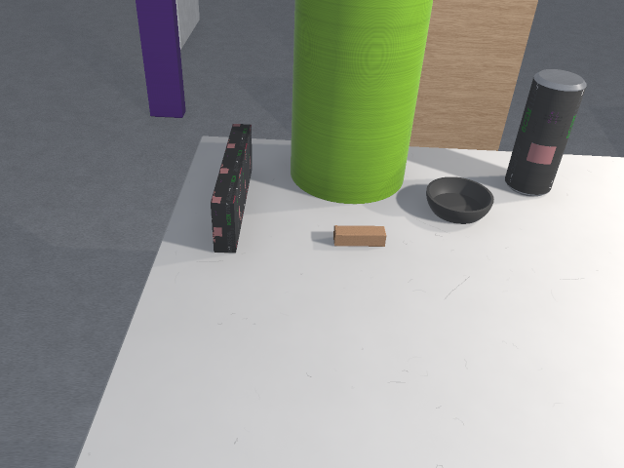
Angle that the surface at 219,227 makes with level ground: 90 degrees
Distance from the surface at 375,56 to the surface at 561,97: 203 mm
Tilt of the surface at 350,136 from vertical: 0 degrees
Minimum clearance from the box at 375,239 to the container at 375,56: 61 mm
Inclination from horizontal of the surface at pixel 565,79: 0 degrees
